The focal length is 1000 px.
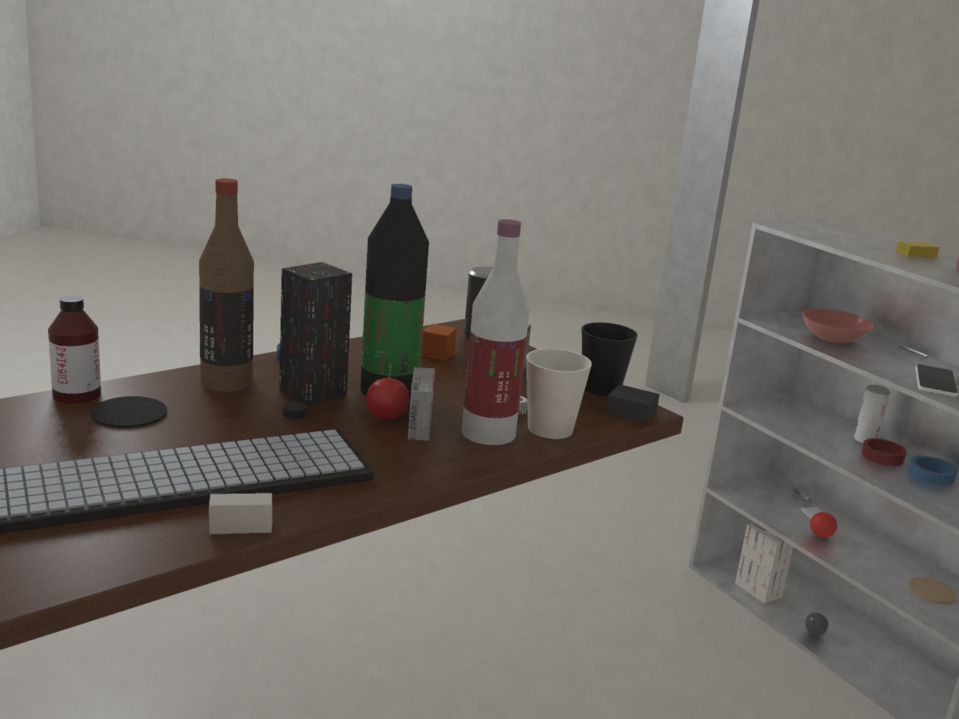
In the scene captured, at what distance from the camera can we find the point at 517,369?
4.393ft

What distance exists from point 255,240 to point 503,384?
3.914 meters

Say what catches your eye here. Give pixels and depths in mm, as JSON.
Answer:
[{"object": "bottle", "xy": [226, 299], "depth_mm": 1405}]

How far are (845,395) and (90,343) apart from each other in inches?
70.48

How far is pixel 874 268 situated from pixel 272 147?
10.700 feet

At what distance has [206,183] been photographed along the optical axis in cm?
498.0

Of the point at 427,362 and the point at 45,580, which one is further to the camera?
the point at 427,362

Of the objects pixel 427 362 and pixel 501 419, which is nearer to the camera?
pixel 501 419

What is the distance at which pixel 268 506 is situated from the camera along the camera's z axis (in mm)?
1088

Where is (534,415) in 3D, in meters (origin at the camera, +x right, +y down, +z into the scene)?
(0.076, 0.078, 1.397)

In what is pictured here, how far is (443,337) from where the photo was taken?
1.638 m

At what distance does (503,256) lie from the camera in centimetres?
129.6

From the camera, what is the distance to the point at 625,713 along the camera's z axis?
207.0 centimetres

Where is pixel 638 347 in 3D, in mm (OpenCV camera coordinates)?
(678, -53, 4274)

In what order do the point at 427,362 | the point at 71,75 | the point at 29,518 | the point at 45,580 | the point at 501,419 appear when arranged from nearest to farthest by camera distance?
1. the point at 45,580
2. the point at 29,518
3. the point at 501,419
4. the point at 427,362
5. the point at 71,75

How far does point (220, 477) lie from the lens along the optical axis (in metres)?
1.175

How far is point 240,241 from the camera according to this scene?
1.403 m

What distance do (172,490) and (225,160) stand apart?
13.279 feet
